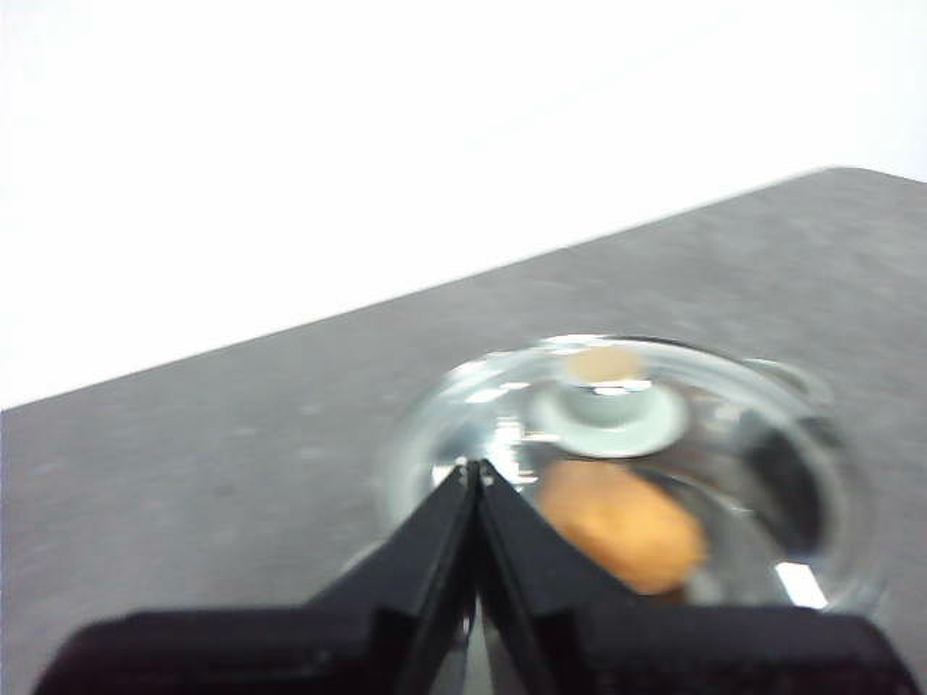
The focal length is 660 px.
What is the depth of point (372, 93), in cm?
74.0
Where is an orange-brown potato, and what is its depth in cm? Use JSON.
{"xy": [603, 507], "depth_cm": 35.5}
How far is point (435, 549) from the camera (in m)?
0.092
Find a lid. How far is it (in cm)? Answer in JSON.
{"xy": [687, 464], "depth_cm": 41.1}
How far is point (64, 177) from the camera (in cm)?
65.3
